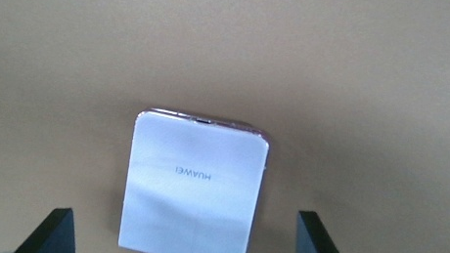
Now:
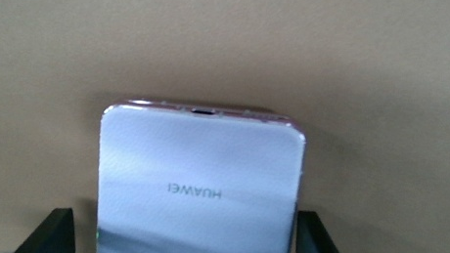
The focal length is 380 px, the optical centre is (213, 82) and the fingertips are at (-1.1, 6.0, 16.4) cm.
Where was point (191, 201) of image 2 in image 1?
[190, 180]
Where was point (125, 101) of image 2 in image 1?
[151, 109]
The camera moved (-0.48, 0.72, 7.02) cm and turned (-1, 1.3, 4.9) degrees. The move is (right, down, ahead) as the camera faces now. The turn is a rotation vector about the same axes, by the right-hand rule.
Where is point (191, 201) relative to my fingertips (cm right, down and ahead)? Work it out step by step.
Same point in image 1: (190, 180)
Lens distortion: small
Without the rotation = (190, 180) rotated by (1, -1.3, -4.9) degrees = (190, 175)
Shift in y = 175 − 201 = -26 px
Pixels from centre = 175 − 82 = 93 px
Depth = (focal length × move down − pixels from centre × move ahead) / shift = (380 × 0.72 − 93 × 7.02) / (-26) = (273.6 − 652.86) / (-26) = -379.26 / (-26) = 14.6 cm
Right of the camera = (x − centre x) × depth / focal length = (191 − 213) × 14.6 / 380 = -0.8 cm
Down from the camera = (y − centre y) × depth / focal length = (201 − 82) × 14.6 / 380 = 4.6 cm
Offset = (right, down, depth) − fingertips = (-0.8, 4.6, 14.6) − (-1.1, 6.0, 16.4) = (0.3, -1.4, -1.8) cm
Between the fingers? maybe
